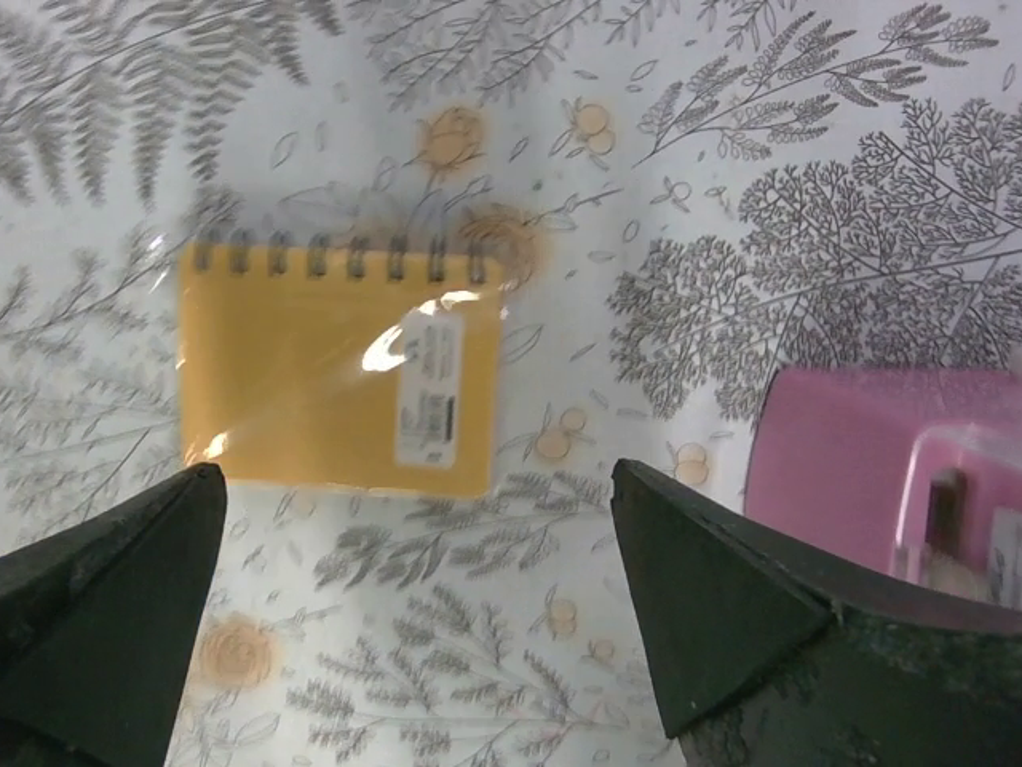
### What's the actual width across the spiral-bound notebook? Round it. Use a full sentence.
For the spiral-bound notebook, the width is 4 inches.

